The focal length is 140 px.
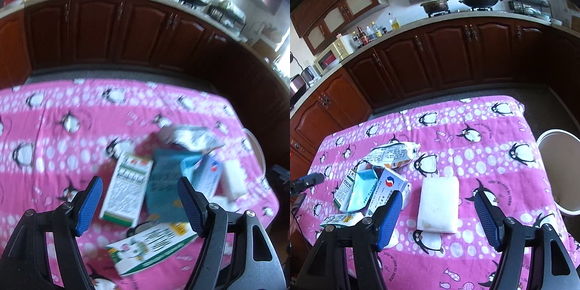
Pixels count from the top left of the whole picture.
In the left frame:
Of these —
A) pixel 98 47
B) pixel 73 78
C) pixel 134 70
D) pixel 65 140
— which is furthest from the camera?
pixel 134 70

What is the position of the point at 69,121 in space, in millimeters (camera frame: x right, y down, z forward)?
(-144, -45, 235)

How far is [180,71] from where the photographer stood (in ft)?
4.306

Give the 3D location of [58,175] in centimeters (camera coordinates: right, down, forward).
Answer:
(-13.8, 4.9, 18.6)

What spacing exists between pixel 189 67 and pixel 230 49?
1.899ft

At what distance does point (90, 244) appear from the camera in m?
0.150

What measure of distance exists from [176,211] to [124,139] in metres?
0.152

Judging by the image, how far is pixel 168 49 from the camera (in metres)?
1.043

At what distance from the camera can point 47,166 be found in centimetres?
18.6

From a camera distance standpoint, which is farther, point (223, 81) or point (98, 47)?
point (223, 81)

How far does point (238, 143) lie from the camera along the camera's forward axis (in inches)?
13.62

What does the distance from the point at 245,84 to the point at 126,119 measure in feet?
4.648

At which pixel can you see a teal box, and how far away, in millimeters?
(164,178), 190 millimeters

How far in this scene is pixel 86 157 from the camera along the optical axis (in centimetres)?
21.4

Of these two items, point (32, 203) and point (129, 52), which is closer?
point (32, 203)

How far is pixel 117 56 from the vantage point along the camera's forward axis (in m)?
1.028

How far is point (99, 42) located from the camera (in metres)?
0.856

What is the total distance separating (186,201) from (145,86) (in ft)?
1.031
